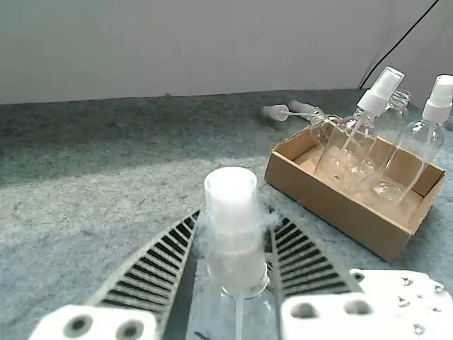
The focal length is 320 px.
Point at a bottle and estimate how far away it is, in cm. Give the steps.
Location: (420, 138)
Endpoints: (404, 128), (437, 150)
Size in pixels = √((437 − 404)² + (150 − 128)²) = 40 px
True size ≈ 4.2 cm
Depth = focal length × true size / size in pixels = 320 × 4.2 / 40 = 33.6 cm
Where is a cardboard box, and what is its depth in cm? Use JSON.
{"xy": [383, 226], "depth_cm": 29.4}
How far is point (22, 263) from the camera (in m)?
0.239
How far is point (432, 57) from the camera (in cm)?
72.5
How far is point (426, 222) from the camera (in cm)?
36.0
